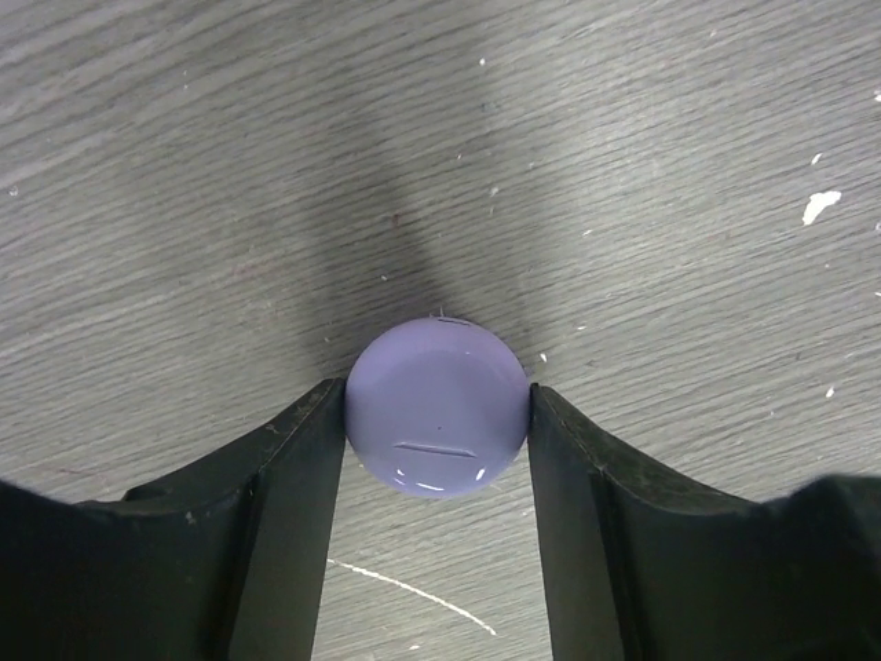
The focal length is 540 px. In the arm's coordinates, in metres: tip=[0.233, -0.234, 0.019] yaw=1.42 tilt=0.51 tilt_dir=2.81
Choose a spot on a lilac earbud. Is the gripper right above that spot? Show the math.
Lilac earbud: at (438, 389)
Going straight down, the gripper lands at: (432, 393)
Offset right in the image: about 0.000 m
Offset up in the image: about 0.010 m
Image right, in the arm's axes = (cos(yaw), sin(yaw)) = (cos(1.42), sin(1.42)) = (0.150, 0.989)
Image up, in the arm's axes = (-sin(yaw), cos(yaw)) = (-0.989, 0.150)
Move = offset right * image right + offset up * image up = 0.000 * (0.150, 0.989) + 0.010 * (-0.989, 0.150) = (-0.010, 0.002) m
New position = tip + move = (0.233, -0.234) + (-0.010, 0.002) = (0.223, -0.232) m
Length of the move = sqrt((-0.010)^2 + 0.002^2) = 0.010 m
Lined up (within 0.02 m)? 0.010 < 0.02, so yes
